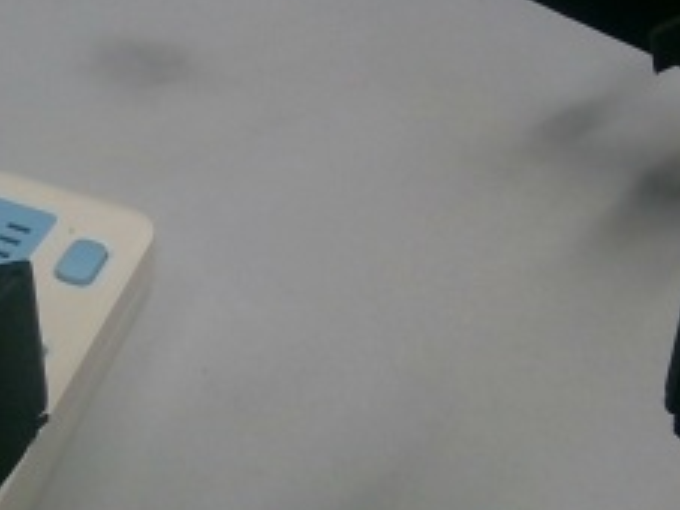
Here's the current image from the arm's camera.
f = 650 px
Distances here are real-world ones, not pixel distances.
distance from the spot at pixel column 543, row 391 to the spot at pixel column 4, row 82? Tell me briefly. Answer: About 28.5 cm apart.
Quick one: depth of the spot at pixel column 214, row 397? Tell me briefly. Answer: Roughly 21.4 cm.
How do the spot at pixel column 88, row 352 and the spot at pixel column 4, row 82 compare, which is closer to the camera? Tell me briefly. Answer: The spot at pixel column 88, row 352, it seems.
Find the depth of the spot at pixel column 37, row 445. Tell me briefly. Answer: Somewhere near 16.2 cm.
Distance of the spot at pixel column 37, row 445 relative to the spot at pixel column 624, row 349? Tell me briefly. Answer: Somewhere around 23.0 cm.
